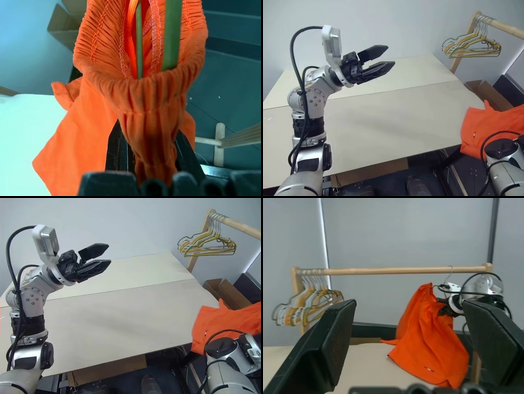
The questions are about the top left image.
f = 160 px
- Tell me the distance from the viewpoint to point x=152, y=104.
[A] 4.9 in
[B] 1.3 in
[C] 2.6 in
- C
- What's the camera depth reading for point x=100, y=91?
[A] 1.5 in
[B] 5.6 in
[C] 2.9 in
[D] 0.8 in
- C
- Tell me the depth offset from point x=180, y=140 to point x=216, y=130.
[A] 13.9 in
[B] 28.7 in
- B
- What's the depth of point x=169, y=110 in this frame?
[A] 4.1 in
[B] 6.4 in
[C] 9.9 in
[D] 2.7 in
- D
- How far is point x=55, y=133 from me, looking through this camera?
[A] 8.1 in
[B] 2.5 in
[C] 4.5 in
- A
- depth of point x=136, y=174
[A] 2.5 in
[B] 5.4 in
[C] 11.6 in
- A
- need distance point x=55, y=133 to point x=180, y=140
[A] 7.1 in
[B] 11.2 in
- A
